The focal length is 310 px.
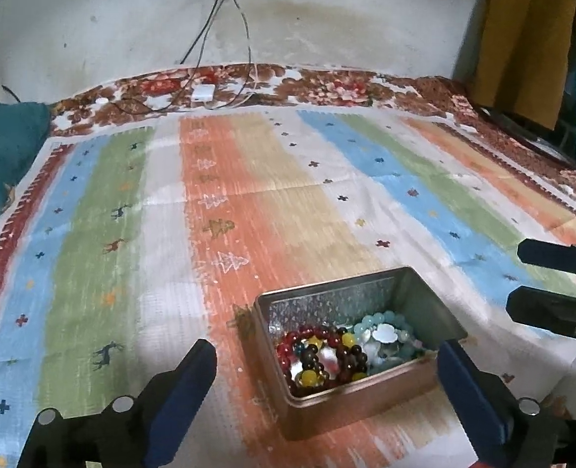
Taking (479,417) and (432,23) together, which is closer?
(479,417)

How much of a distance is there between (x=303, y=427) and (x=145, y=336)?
0.16 metres

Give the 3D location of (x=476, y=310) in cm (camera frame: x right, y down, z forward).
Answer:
(21.1, 8.3, 28.9)

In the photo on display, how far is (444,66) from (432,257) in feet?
4.36

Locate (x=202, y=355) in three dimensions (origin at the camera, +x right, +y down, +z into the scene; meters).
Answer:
(-0.030, 0.041, 0.096)

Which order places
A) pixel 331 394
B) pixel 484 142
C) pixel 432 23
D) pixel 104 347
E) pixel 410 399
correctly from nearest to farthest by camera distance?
pixel 331 394 → pixel 410 399 → pixel 104 347 → pixel 484 142 → pixel 432 23

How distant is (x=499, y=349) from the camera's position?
23.8 cm

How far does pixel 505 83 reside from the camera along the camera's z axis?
3.188 ft

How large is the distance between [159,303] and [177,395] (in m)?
0.23

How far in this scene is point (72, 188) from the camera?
45.9 centimetres

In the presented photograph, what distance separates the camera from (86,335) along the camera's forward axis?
0.24m

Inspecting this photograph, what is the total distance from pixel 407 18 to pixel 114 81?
1193 mm

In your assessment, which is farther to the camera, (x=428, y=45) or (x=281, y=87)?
(x=428, y=45)

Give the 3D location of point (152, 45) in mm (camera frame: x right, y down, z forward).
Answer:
(-499, -674, 855)

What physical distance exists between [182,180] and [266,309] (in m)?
0.33

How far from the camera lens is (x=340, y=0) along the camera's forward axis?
921mm

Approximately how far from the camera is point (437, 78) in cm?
113.7

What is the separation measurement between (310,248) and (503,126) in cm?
119.6

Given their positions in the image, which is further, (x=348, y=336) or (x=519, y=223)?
(x=519, y=223)

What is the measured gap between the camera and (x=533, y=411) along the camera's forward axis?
50 mm

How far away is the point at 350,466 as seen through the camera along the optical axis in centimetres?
16.6

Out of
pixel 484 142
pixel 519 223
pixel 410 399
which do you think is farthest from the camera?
pixel 484 142

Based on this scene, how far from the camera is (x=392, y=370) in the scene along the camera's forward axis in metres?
0.17
